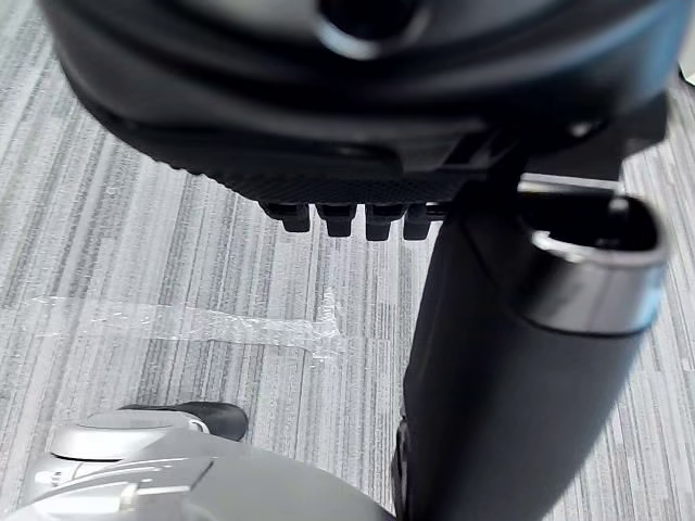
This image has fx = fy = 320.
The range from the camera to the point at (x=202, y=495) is 113 millimetres.
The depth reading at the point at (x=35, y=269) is 519 millimetres.
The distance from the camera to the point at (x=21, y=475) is 444 millimetres.
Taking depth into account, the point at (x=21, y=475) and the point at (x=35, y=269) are 308 millimetres apart.
